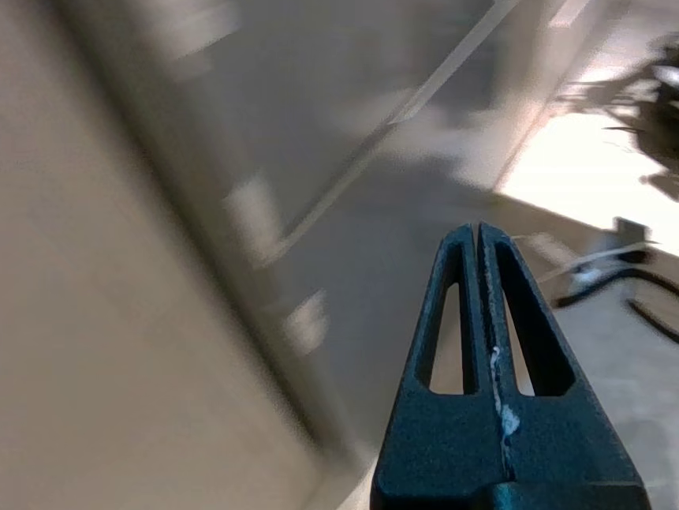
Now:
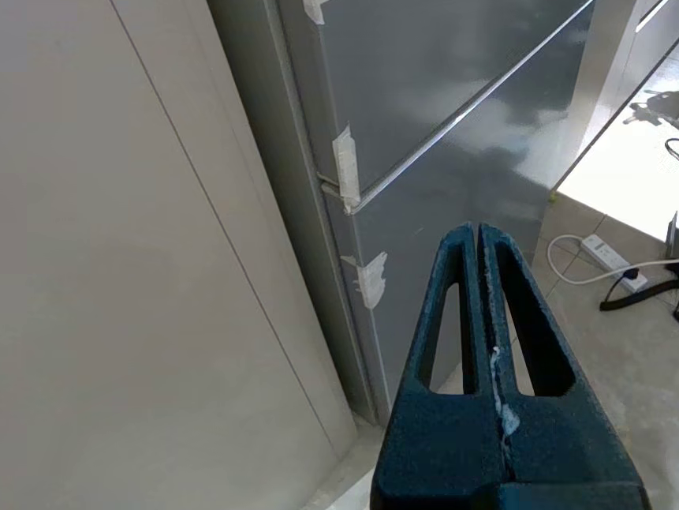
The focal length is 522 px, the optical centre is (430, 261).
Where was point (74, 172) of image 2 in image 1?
out of view
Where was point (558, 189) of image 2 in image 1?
[499, 189]
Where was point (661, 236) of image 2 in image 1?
[606, 226]
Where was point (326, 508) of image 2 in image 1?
out of view
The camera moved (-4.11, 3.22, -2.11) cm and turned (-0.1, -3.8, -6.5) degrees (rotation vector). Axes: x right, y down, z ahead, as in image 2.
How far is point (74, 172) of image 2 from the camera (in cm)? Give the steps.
In image 1: out of view, so can't triangulate
Depth: about 33.2 cm
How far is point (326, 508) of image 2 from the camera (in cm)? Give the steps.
In image 1: out of view, so can't triangulate
Depth: about 105.6 cm
